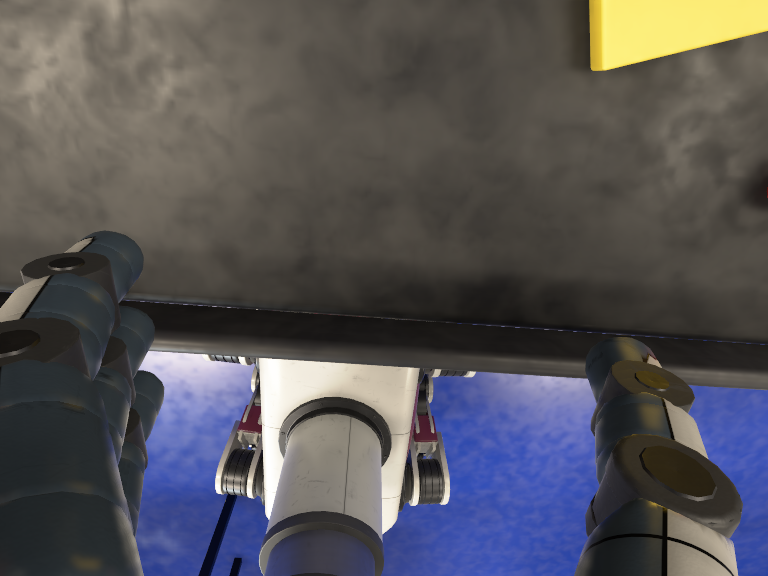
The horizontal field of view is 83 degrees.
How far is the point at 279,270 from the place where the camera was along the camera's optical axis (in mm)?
384

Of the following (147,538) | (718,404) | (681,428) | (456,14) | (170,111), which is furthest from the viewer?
(147,538)

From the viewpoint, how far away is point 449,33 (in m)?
0.309

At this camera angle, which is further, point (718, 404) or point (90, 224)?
point (718, 404)

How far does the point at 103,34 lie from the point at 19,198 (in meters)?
0.152

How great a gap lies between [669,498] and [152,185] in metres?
0.382

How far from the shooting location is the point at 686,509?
7.5 cm

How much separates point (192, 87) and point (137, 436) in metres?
0.287

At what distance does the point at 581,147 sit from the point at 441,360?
0.203 m

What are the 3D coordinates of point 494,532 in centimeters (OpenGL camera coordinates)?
(43.8, -96.8, -172.0)

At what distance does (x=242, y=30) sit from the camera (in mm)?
306

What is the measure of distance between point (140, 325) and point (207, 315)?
10.44 inches

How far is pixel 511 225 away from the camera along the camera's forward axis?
37.0cm

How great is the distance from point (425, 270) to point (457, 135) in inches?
4.55

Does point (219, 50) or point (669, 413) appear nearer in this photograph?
point (669, 413)

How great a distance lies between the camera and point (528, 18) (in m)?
0.306

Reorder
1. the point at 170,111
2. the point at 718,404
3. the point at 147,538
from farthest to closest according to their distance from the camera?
the point at 147,538, the point at 718,404, the point at 170,111

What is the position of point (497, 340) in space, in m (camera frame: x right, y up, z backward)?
(0.099, -0.046, -0.380)

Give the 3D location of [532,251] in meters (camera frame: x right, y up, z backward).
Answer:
(0.130, 0.032, -0.380)

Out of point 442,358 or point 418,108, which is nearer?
point 418,108

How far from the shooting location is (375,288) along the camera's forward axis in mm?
393

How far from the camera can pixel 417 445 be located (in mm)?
956

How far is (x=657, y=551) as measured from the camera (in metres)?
0.067
